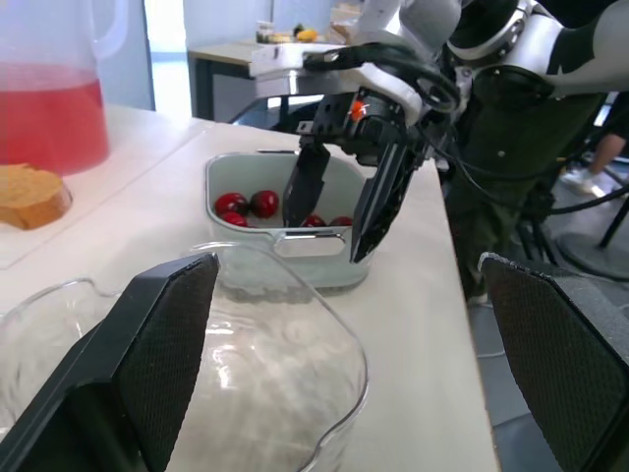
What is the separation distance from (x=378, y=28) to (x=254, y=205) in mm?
209

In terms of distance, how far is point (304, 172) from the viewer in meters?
0.329

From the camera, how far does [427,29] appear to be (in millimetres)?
254

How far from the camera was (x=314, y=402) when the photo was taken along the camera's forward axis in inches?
9.98

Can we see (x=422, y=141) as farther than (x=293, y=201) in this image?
No

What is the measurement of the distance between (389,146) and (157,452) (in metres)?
0.200

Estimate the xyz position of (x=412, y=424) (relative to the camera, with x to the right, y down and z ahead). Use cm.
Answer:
(6.3, 12.1, 24.9)

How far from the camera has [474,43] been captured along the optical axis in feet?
1.081

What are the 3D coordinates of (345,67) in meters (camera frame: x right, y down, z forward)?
(0.018, -0.098, 0.222)

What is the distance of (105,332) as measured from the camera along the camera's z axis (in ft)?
0.204

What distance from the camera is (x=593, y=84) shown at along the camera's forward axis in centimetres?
30.5

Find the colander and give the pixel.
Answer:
(247, 167)

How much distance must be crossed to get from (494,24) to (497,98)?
0.069 m

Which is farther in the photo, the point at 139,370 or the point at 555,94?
the point at 555,94

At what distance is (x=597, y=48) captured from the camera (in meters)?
0.293

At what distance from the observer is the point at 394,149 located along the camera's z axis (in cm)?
22.5

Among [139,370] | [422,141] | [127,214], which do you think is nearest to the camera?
[139,370]

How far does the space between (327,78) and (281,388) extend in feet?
0.663
